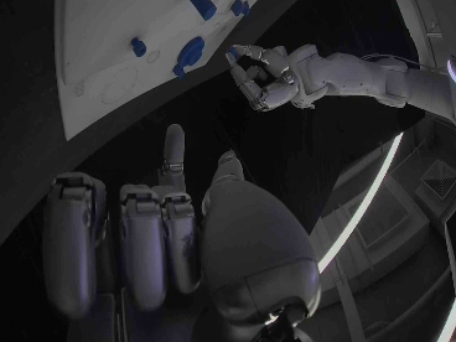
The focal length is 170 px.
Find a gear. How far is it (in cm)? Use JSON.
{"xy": [190, 57], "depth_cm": 28.3}
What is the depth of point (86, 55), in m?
0.10
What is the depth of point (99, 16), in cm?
8.8
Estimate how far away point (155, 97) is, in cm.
36.6
